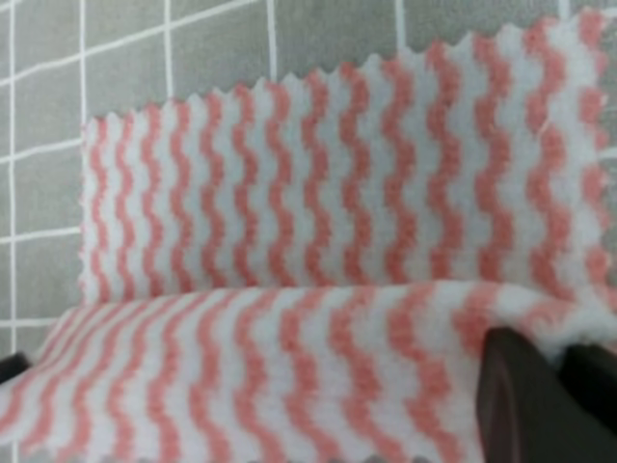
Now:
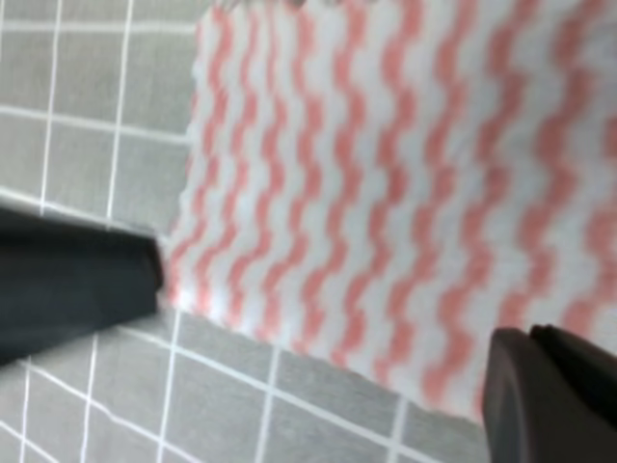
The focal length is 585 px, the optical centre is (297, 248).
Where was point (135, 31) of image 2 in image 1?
[20, 155]
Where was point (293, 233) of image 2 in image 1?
[173, 270]
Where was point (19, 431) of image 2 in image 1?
out of view
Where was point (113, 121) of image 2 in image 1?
[9, 233]
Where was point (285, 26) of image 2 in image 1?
[140, 118]
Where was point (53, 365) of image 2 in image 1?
out of view
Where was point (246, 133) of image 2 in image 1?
[123, 206]
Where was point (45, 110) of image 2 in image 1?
out of view
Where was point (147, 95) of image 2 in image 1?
[37, 202]
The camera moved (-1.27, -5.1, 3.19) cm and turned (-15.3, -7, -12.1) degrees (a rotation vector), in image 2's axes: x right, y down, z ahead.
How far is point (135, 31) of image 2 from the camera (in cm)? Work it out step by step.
In image 1: (20, 155)
Lens distortion: small
Without the rotation = (20, 155) rotated by (15.3, 7, 12.1) degrees = (125, -60)
Parallax in y = -60 - 31 = -91 px
Pixels from centre = -60 - 248 = -308 px
Depth = (focal length × move down - pixels from centre × move ahead) / parallax = (585 × (-5.1) - (-308) × 3.19) / (-91) = (-2983.5 - (-982.52)) / (-91) = -2000.98 / (-91) = 22.0 cm
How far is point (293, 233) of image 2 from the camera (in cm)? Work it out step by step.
In image 1: (173, 270)
Lens distortion: small
Without the rotation = (173, 270) rotated by (15.3, 7, 12.1) degrees = (258, 94)
Parallax in y = 94 - 233 = -139 px
Pixels from centre = 94 - 248 = -154 px
Depth = (focal length × move down - pixels from centre × move ahead) / parallax = (585 × (-5.1) - (-154) × 3.19) / (-139) = (-2983.5 - (-491.26)) / (-139) = -2492.24 / (-139) = 17.9 cm
